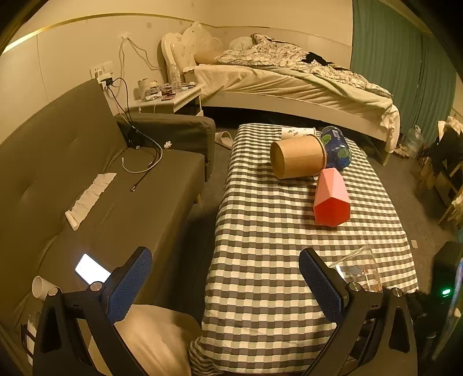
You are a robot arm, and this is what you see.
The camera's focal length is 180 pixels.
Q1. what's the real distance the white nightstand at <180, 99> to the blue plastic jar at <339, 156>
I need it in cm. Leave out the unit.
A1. 93.0

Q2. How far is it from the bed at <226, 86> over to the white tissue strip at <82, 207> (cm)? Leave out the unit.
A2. 129.6

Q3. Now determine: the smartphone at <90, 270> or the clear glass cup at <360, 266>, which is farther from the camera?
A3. smartphone

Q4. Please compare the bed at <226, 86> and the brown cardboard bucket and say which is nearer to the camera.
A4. brown cardboard bucket

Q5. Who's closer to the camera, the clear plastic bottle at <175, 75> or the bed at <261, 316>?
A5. bed

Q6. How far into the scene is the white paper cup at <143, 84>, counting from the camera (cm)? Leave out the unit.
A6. 90.5

